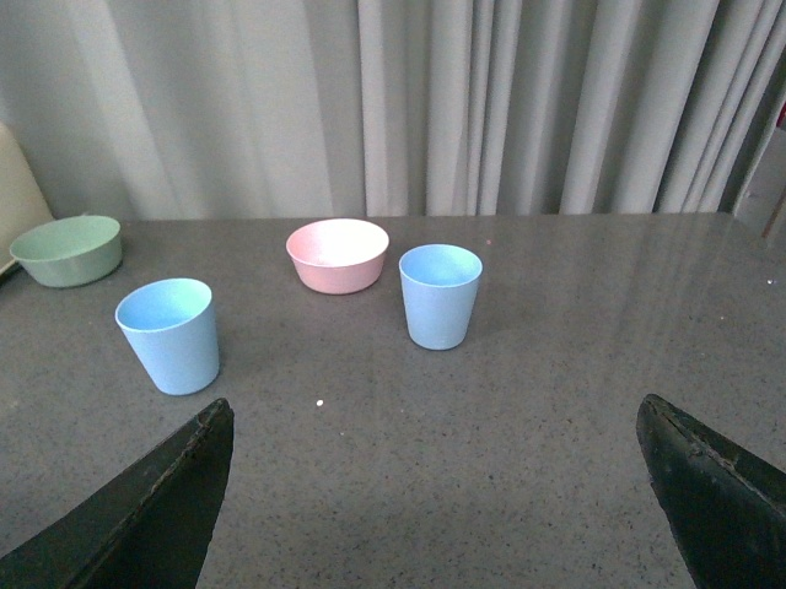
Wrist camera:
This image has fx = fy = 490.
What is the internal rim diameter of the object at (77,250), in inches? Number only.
4.3

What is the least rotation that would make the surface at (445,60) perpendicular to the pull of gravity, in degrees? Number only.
85

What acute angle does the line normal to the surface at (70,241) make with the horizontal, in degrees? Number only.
50

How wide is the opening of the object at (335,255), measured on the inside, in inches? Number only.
4.6

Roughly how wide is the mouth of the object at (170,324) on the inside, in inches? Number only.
2.6

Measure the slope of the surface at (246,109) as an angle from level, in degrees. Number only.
85

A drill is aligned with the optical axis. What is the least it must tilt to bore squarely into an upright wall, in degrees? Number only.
33

